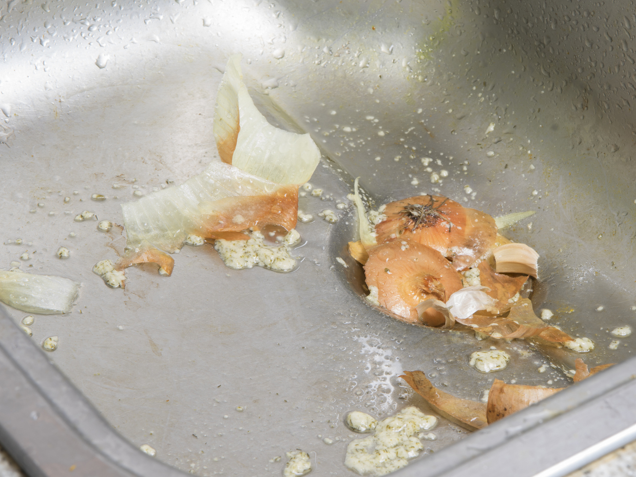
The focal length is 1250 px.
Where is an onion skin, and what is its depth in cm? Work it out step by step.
Pixel: (248, 213)
Endpoints: (190, 232), (297, 203)
Apparent size = sqrt((297 - 190)^2 + (232 - 203)^2) = 111 px
Physical size: about 5.0 cm
Distance from the camera = focal length * physical size / apparent size = 1250 * 5.0 / 111 = 56.3 cm
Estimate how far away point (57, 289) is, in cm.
52.6
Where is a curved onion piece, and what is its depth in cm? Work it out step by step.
Pixel: (188, 203)
Endpoints: (126, 230), (281, 185)
Apparent size = sqrt((281 - 126)^2 + (230 - 185)^2) = 161 px
Physical size: about 7.2 cm
Distance from the camera = focal length * physical size / apparent size = 1250 * 7.2 / 161 = 55.9 cm
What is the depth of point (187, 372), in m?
0.50
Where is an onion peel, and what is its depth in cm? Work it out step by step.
Pixel: (448, 402)
Endpoints: (400, 375), (487, 425)
Apparent size = sqrt((487 - 400)^2 + (425 - 375)^2) = 100 px
Physical size: about 3.9 cm
Distance from the camera = focal length * physical size / apparent size = 1250 * 3.9 / 100 = 48.8 cm
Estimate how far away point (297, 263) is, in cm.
55.6
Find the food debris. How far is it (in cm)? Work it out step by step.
Pixel: (389, 443)
Endpoints: (352, 469), (433, 416)
Apparent size = sqrt((433 - 352)^2 + (469 - 416)^2) = 97 px
Physical size: about 3.7 cm
Distance from the camera = focal length * physical size / apparent size = 1250 * 3.7 / 97 = 47.7 cm
